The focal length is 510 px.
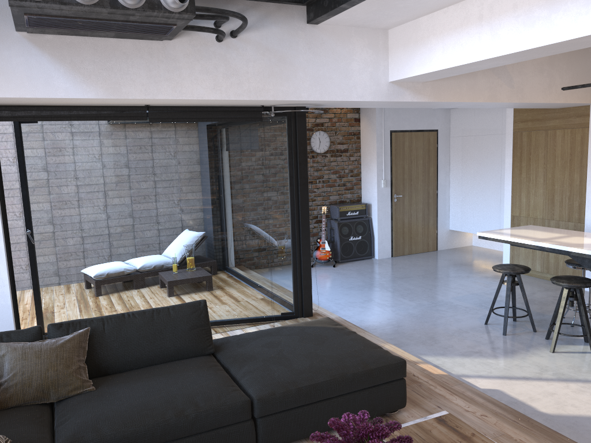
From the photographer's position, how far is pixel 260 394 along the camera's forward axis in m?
2.77

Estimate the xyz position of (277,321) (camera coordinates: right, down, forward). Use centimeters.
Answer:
(-18, 92, 510)

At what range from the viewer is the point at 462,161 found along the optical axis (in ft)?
28.7

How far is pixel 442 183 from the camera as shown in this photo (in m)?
9.01

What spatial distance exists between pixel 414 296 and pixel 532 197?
7.20 feet

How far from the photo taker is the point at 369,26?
14.3 ft

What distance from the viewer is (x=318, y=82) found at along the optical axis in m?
4.28

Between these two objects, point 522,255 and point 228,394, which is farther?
point 522,255

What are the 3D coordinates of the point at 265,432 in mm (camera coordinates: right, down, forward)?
(-161, 1097, 2765)

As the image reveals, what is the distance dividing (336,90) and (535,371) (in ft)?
9.31

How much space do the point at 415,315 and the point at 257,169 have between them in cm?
240

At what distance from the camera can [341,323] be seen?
5158 mm

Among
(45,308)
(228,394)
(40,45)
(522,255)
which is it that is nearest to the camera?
(228,394)

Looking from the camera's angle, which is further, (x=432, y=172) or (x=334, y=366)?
(x=432, y=172)

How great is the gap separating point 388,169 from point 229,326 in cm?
454

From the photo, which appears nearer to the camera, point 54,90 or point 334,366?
point 334,366

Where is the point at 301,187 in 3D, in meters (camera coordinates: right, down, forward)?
(0.06, -0.40, 4.89)

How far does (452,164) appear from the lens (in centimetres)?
898

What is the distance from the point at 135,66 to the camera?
365 cm

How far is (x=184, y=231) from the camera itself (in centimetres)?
483

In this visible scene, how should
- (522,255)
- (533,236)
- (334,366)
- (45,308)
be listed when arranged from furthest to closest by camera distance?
(522,255) > (533,236) > (45,308) > (334,366)

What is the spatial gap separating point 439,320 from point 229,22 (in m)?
3.62

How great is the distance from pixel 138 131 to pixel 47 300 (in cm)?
177
